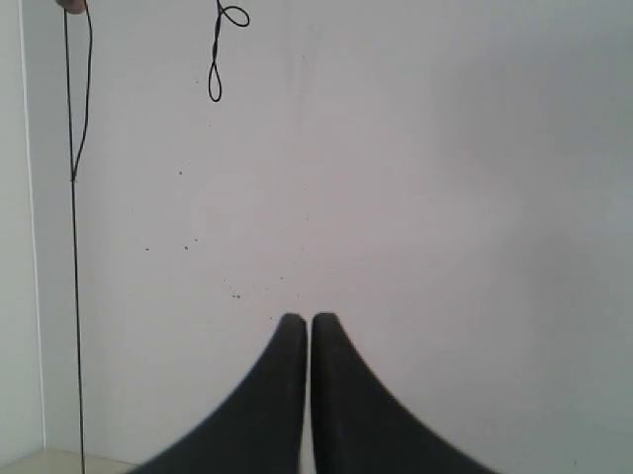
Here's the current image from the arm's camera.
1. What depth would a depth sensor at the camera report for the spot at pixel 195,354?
~70 centimeters.
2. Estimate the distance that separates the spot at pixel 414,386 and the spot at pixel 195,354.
~31 centimeters.
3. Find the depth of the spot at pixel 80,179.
~74 centimeters.
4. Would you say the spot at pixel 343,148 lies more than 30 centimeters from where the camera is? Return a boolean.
True
